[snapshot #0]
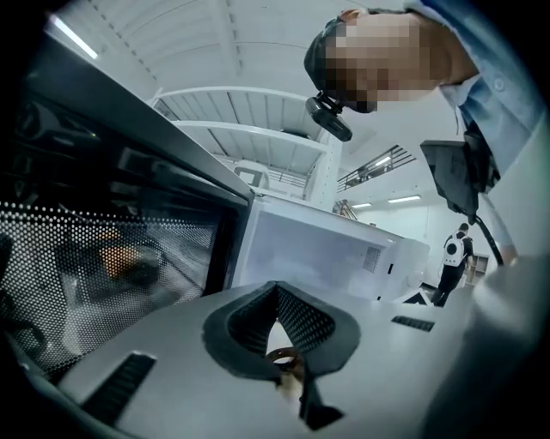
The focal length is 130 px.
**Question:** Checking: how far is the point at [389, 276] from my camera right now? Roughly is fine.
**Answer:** 8 in

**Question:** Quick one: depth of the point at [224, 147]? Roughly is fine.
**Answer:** 46 in

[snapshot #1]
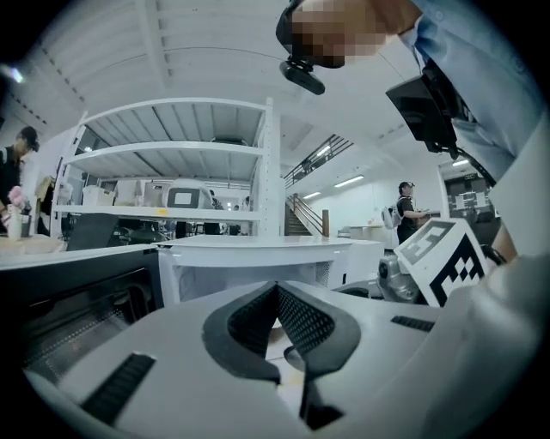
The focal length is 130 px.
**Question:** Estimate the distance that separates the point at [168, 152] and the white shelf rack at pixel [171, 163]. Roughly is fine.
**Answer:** 8 in

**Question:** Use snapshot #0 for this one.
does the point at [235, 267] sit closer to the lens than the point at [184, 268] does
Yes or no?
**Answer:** no

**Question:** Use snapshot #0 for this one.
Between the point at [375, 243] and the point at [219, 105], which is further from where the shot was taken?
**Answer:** the point at [219, 105]

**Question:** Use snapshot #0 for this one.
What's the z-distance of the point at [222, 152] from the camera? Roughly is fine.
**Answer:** 49 in

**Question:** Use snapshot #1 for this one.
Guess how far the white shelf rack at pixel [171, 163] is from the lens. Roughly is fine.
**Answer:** 33 in

